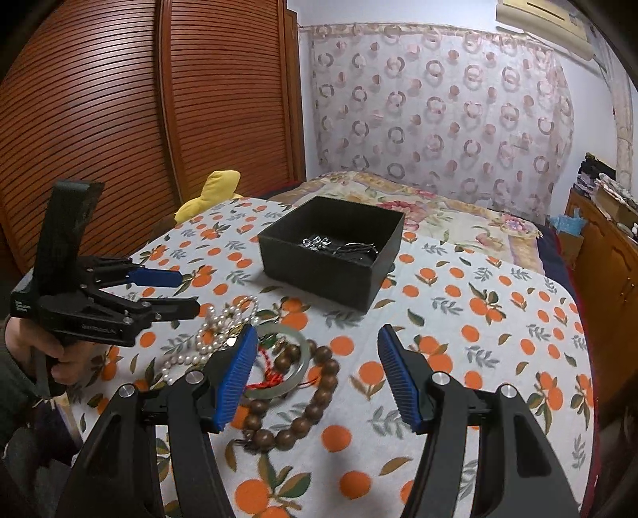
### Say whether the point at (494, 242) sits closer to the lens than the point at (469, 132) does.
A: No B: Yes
B

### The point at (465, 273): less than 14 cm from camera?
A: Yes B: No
B

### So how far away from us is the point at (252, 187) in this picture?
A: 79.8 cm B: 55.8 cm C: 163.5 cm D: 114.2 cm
D

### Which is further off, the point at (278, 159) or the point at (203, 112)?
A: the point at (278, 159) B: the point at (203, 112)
A

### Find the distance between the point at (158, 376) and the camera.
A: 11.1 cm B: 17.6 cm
B

